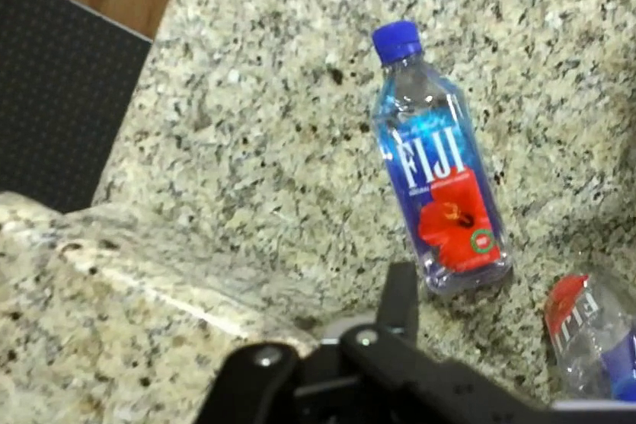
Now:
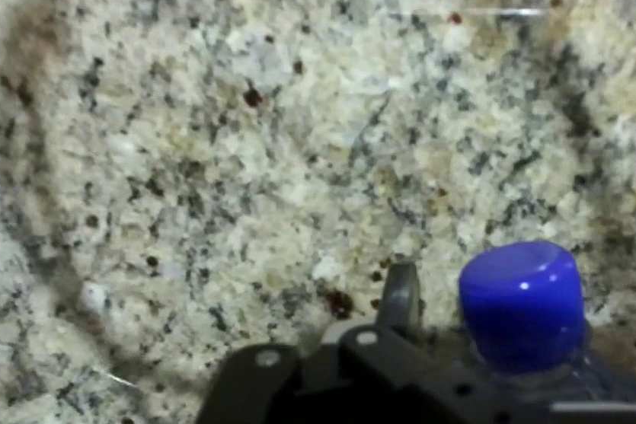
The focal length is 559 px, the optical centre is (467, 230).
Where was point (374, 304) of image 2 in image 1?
[352, 73]
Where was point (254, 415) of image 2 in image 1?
on the gripper
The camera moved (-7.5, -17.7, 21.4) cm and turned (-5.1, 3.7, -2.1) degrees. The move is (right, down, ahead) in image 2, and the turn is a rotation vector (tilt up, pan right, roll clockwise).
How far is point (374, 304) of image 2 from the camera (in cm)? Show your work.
In image 1: (352, 73)
Lens distortion: small
Without the rotation = (352, 73) rotated by (5.1, -3.7, 2.1) degrees = (317, 10)
Parallax in y = 10 - 304 = -294 px
Pixels from centre = 10 - 230 = -220 px
Depth = (focal length · move down - pixels from centre · move ahead) / parallax = (559 · (-17.7) - (-220) · 21.4) / (-294) = (-9894.3 - (-4708)) / (-294) = -5186.3 / (-294) = 17.6 cm
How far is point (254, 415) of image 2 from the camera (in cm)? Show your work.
In image 1: it moves with the camera, so can't triangulate
Depth ≈ 9.2 cm
